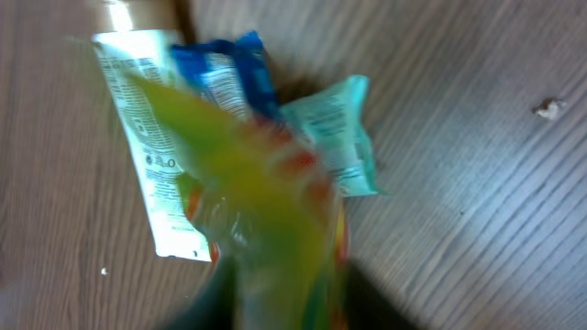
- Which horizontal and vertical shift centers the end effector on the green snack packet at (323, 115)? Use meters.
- 0.019 m right, then 0.022 m up
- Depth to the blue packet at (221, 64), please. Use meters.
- 0.173 m
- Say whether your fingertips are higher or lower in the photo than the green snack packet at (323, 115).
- lower
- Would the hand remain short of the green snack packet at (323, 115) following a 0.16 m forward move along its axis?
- nope
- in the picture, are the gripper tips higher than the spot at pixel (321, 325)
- yep
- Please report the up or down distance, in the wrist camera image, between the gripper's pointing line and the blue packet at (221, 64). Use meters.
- 0.052 m up
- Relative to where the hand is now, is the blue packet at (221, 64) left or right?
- left
